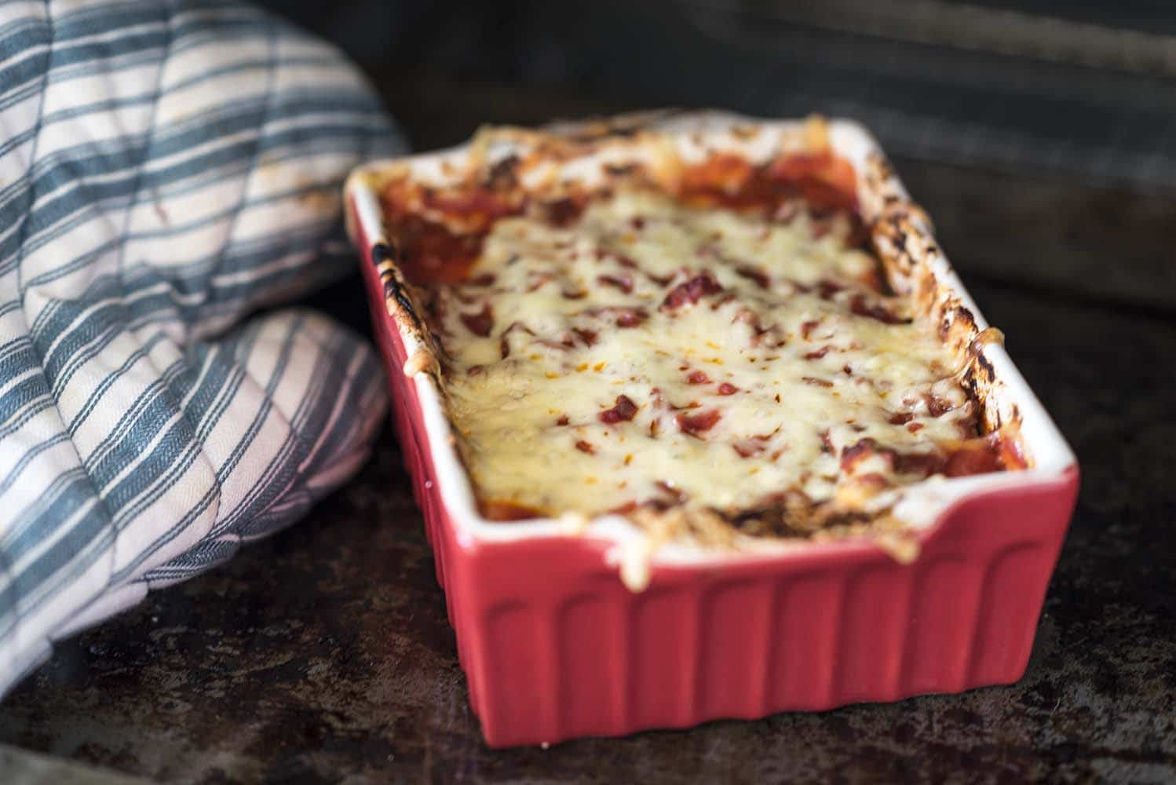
**Question:** What's the camera depth reading for the red ceramic baking dish near (x=728, y=600)? Roughly is fine. Say it as you would aloud.
**Answer:** eighteen inches

**Question:** Give me the range from the camera to the spot at pixel (x=468, y=197). Roughly is fine. Say it as you would aloud.
**Answer:** twenty-three inches

**Question:** Guess how far the spot at pixel (x=598, y=173) is from the lens. Roughly is fine. Say it as you would aloud.
**Answer:** twenty-four inches

**Question:** Say which is nearer to the lens: the spot at pixel (x=894, y=502) or the spot at pixel (x=162, y=311).
**Answer:** the spot at pixel (x=894, y=502)

